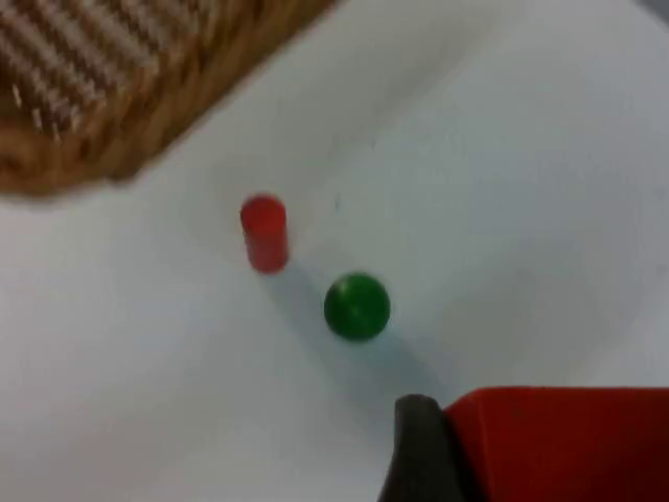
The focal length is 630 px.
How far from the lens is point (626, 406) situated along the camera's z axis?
0.101 metres

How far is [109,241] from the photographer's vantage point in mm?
455

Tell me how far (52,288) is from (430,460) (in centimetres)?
40.7

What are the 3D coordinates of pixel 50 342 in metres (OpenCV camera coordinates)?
(-0.186, 0.048, 0.424)

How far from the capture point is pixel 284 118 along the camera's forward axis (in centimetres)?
50.3

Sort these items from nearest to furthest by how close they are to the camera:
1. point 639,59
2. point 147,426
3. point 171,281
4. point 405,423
point 405,423 < point 147,426 < point 171,281 < point 639,59

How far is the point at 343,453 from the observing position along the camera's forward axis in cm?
40.3

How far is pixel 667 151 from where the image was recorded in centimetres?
50.4

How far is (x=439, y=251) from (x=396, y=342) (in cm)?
7.7

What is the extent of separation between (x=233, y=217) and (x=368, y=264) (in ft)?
0.344

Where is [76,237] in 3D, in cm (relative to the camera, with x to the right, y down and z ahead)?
(-18.2, -2.2, 45.5)

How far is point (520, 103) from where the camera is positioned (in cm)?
51.8

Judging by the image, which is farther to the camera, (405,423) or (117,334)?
(117,334)

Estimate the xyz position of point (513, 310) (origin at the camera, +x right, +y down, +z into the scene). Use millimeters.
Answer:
(126, 28, 446)

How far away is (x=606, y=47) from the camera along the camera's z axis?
0.545m

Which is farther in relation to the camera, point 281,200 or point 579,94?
point 579,94

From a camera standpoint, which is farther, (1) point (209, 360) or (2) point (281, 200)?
(2) point (281, 200)

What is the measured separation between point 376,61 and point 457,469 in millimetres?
487

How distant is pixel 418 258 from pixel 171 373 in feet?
0.617

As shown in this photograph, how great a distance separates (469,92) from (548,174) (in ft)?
0.306

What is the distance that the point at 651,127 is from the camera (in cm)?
51.3

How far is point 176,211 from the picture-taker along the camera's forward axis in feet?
1.531

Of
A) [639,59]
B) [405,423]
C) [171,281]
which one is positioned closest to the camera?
[405,423]
